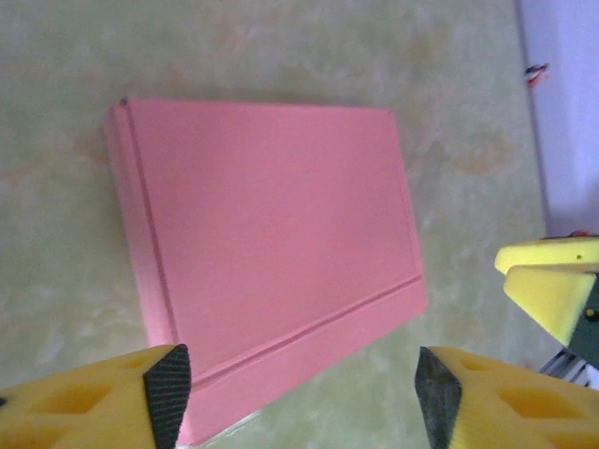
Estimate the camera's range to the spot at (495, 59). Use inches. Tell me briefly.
I'd estimate 20 inches.

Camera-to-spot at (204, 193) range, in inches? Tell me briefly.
Roughly 7 inches from the viewpoint.

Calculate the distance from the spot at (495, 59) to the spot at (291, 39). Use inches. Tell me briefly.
~15 inches

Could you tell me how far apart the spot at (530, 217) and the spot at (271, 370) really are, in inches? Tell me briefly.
Roughly 19 inches.

